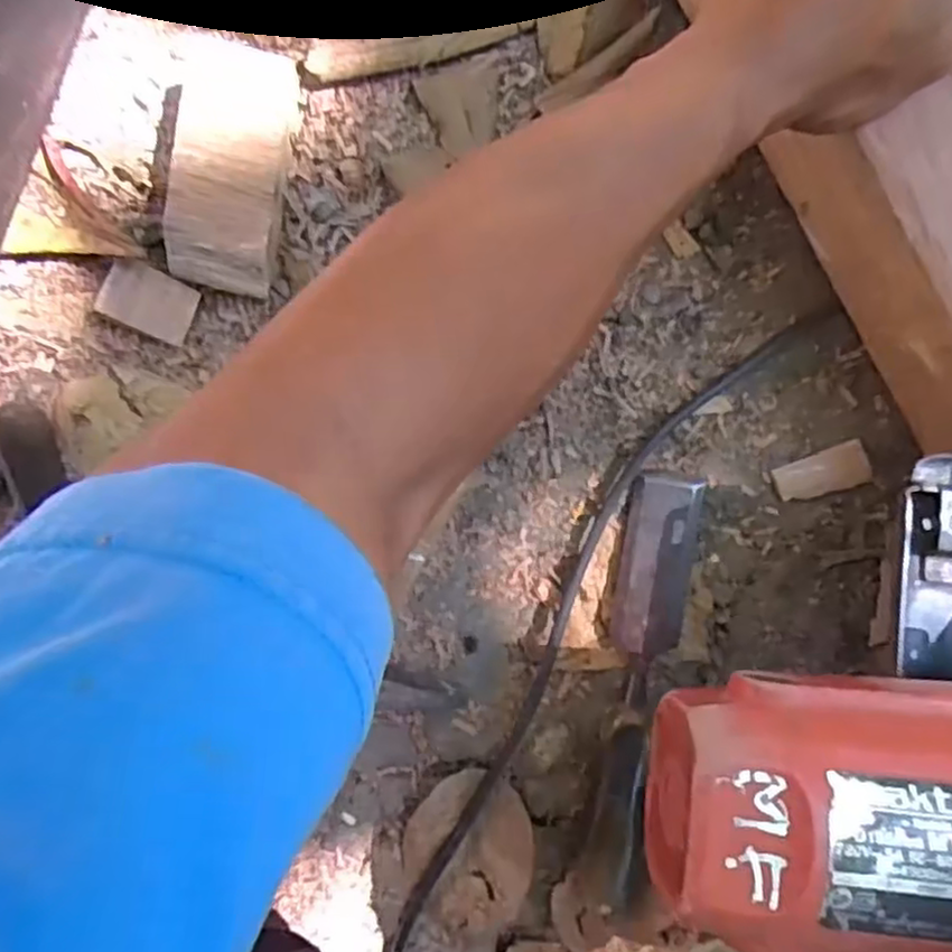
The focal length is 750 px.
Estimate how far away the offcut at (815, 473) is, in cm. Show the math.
Opposite edges: (776, 492), (868, 457)
Physical size ≈ 5.5 cm
Apparent size = sqrt((868 - 776)^2 + (492 - 457)^2) = 98 px
Depth = focal length * physical size / apparent size = 750 * 5.5 / 98 = 42.1 cm
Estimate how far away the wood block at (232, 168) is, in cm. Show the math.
Opposite edges: (245, 45), (215, 289)
Physical size ≈ 12.5 cm
Apparent size = sqrt((245 - 215)^2 + (289 - 45)^2) = 246 px
Depth = focal length * physical size / apparent size = 750 * 12.5 / 246 = 38.1 cm
